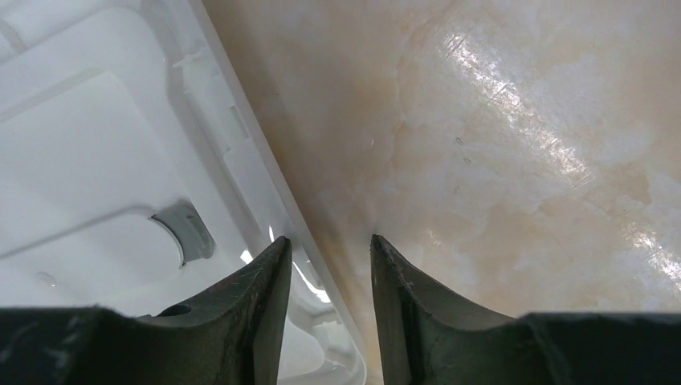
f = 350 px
1. Which one is farther, camera-wise: the point at column 632, row 204 or the point at column 34, row 204?
the point at column 34, row 204
2. How far does the camera sit from the point at column 340, row 167? Round it. Say it as you would aloud.
fourteen centimetres
3. Depth reading at the point at column 569, row 298? Round it. Say it as you would aloud.
fifteen centimetres
4. Distance of the point at column 279, row 215 from the lens? Round it. Say it as you would aloud.
fifteen centimetres
5. Less than 12 centimetres between the lens and the point at column 68, row 210?
no
6. Looking at this photo, what's the depth of the point at column 153, row 107? Round it. Say it as you would aloud.
fourteen centimetres
